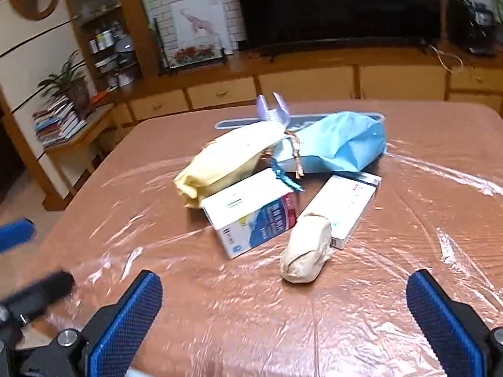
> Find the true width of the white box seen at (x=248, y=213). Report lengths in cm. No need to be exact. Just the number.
8
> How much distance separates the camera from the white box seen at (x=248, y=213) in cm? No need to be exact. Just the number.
26
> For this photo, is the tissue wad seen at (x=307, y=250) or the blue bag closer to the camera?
tissue wad
